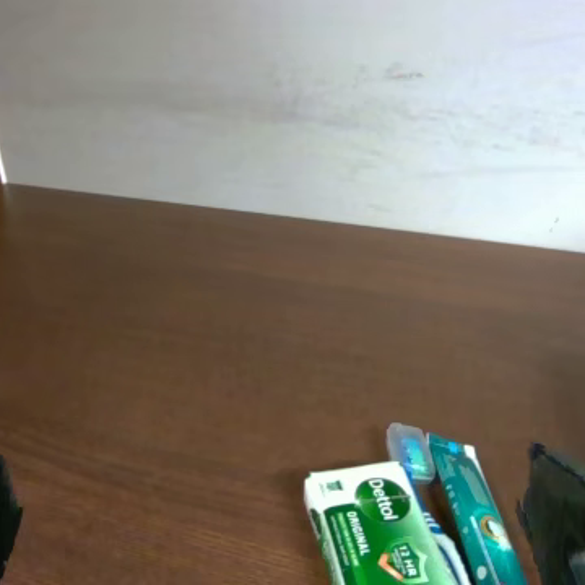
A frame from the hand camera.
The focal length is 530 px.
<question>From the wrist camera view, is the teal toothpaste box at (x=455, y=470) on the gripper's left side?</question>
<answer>no</answer>
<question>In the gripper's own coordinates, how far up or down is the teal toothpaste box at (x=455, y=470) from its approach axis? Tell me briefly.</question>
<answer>Move the gripper 14.8 cm down.</answer>
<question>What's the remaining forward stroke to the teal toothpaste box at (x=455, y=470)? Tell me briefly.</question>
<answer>Around 15.2 cm to go.</answer>
